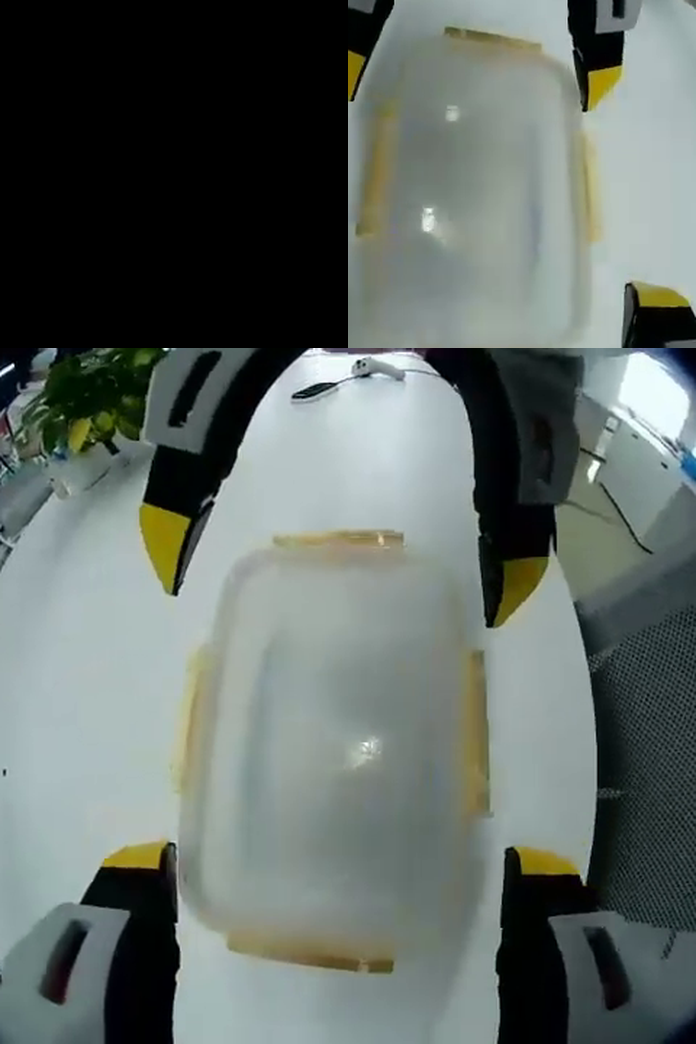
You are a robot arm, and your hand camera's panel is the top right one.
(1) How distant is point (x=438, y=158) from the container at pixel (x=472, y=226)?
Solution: 5.5 cm
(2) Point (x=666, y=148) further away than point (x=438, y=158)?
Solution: yes
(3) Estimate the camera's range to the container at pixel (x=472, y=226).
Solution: 18.8 cm
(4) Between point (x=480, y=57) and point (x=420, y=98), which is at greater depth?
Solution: point (x=480, y=57)
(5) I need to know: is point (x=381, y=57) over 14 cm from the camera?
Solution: yes
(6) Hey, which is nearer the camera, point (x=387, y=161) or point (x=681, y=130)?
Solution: point (x=387, y=161)
